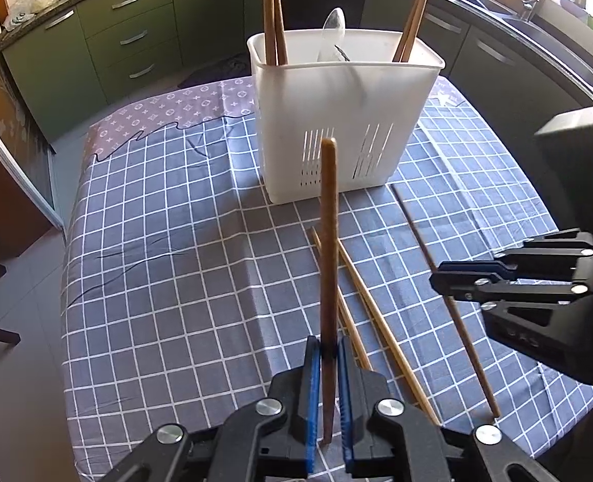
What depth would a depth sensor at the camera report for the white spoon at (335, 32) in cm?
21.3 cm
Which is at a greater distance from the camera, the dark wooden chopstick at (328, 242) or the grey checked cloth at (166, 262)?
the grey checked cloth
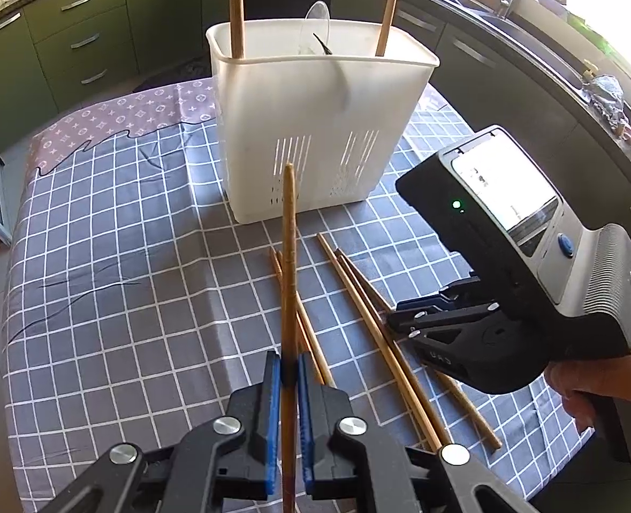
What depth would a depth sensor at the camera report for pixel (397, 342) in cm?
25.0 cm
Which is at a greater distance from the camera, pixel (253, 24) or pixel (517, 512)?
pixel (253, 24)
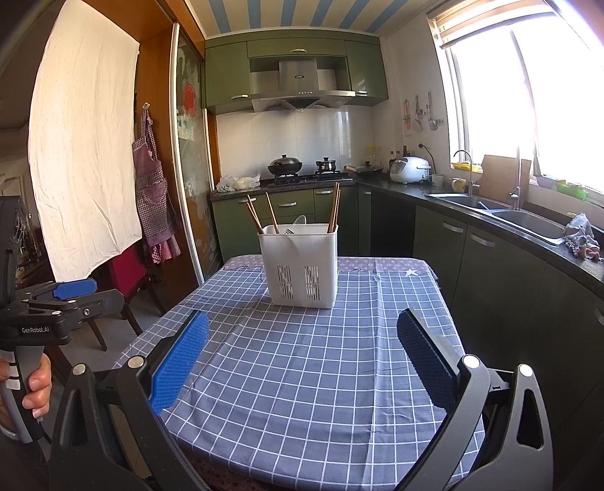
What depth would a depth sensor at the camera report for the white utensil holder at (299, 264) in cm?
42.4 cm
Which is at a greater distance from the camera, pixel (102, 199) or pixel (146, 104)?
pixel (146, 104)
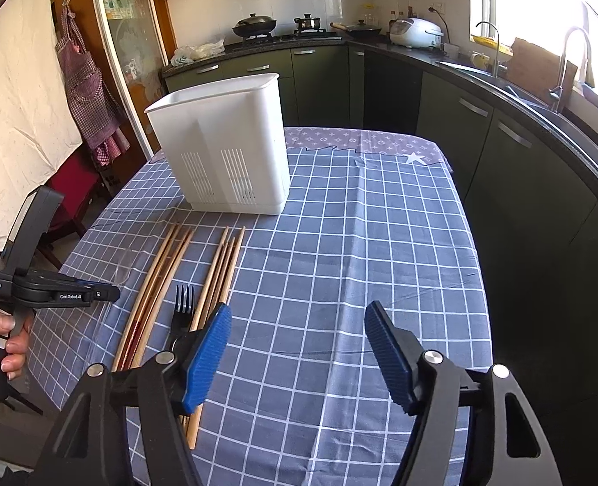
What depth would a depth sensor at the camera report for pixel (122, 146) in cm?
106.7 cm
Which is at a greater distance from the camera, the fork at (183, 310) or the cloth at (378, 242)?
the cloth
